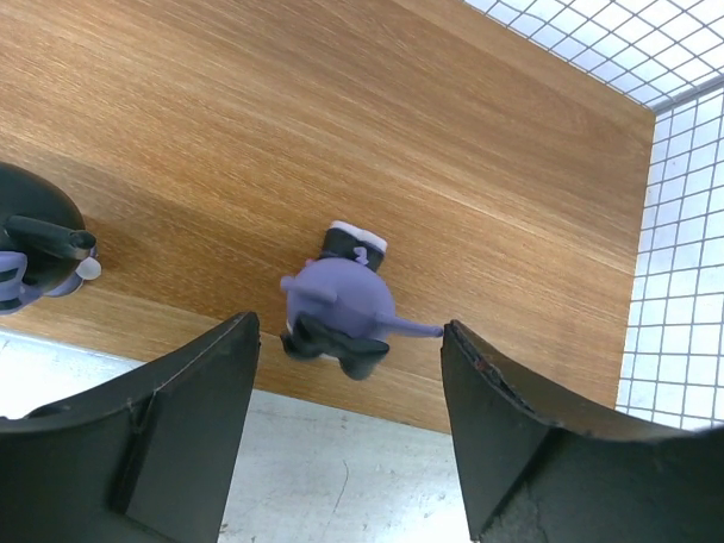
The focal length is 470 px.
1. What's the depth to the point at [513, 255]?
around 21.0 centimeters
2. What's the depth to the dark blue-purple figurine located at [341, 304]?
around 14.1 centimeters
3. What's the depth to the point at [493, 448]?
around 8.9 centimeters
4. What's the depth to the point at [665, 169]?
around 24.0 centimeters
